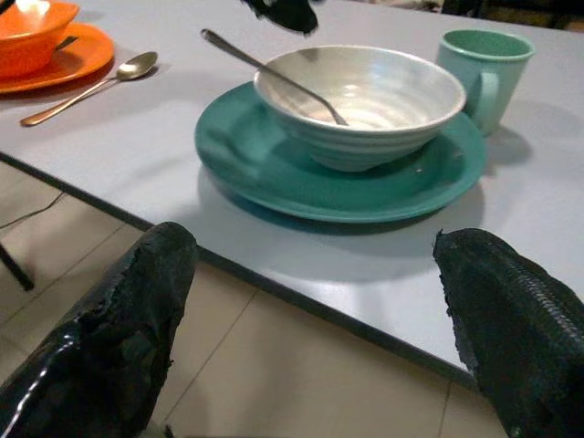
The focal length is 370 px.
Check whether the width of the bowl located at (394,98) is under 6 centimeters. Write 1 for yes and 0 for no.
0
